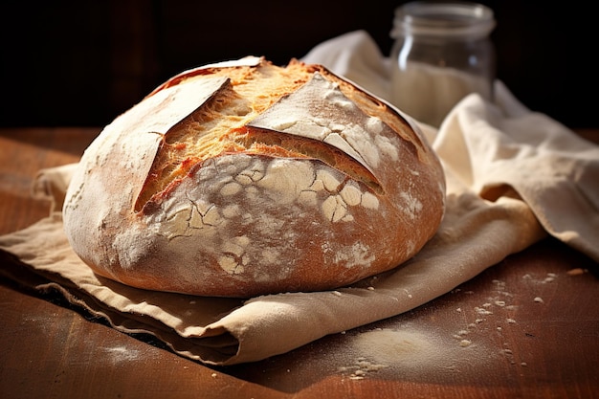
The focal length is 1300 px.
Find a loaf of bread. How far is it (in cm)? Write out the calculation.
Pixel: (253, 186)
Endpoints: (66, 197), (442, 174)
Size in pixels = sqrt((442 - 66)**2 + (197 - 174)**2) = 377 px
Physical size ~ 23.4 cm
Depth = focal length * physical size / size in pixels = 1300 * 23.4 / 377 = 80.7 cm
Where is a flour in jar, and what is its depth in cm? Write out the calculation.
Pixel: (432, 90)
Endpoints: (391, 92), (491, 87)
Size in pixels = sqrt((491 - 391)**2 + (92 - 87)**2) = 100 px
Physical size ~ 8.9 cm
Depth = focal length * physical size / size in pixels = 1300 * 8.9 / 100 = 115.7 cm
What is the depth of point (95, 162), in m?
0.83
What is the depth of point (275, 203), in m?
0.78
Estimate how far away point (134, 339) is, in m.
0.78
